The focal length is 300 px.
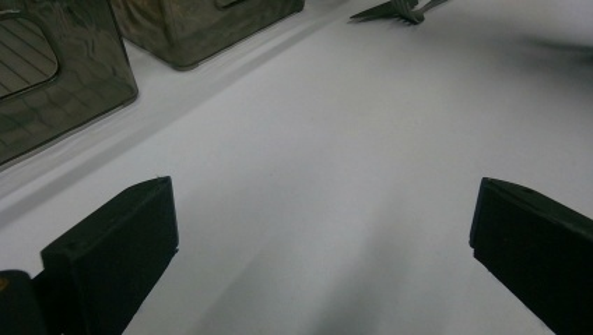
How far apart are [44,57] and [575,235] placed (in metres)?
0.193

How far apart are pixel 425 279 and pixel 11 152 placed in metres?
0.201

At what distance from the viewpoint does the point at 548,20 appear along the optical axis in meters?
0.349

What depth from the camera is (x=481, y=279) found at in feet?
0.438

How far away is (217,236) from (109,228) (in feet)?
0.243

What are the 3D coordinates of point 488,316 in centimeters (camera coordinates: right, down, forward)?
(7.9, 6.1, 12.4)

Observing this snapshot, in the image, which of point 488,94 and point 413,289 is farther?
point 488,94

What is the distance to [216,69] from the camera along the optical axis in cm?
21.6

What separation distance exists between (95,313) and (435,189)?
15.7 cm

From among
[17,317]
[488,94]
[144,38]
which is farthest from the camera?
[488,94]

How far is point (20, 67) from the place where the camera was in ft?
0.424

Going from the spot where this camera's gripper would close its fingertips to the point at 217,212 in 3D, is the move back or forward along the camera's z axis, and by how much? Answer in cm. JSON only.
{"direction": "forward", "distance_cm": 2.8}

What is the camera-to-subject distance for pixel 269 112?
0.630ft

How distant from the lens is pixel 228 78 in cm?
21.0

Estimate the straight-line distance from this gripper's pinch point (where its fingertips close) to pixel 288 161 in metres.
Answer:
0.057

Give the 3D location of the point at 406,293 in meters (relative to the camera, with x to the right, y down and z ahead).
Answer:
(0.046, 0.053, 0.126)

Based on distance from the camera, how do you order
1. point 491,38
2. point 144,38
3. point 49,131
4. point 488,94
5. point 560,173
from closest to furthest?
point 49,131 < point 560,173 < point 144,38 < point 488,94 < point 491,38

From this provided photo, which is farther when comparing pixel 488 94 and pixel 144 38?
pixel 488 94

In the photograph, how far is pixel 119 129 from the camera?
0.169 m

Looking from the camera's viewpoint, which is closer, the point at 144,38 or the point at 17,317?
the point at 17,317

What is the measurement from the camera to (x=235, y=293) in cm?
11.9

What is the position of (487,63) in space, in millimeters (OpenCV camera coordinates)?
(169, -93, 268)

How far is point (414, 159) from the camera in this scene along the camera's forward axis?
17.8 centimetres

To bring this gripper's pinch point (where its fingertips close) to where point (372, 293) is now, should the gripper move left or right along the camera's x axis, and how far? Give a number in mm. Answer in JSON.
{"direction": "right", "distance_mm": 22}

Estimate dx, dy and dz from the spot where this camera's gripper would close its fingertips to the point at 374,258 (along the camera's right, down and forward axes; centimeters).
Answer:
(2.5, 3.3, 2.2)

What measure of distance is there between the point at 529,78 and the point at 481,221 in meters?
0.251

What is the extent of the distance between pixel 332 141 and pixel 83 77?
13.5cm
